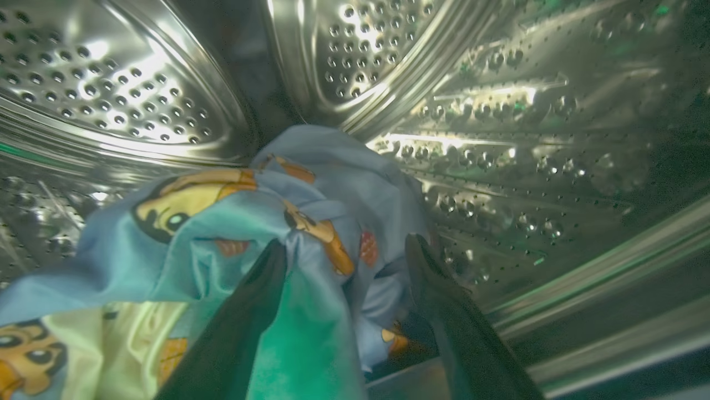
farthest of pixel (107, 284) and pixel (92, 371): Pixel (92, 371)
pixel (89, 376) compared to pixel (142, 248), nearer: Pixel (142, 248)
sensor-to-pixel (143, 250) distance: 3.3 inches
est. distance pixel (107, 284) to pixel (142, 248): 0.7 inches
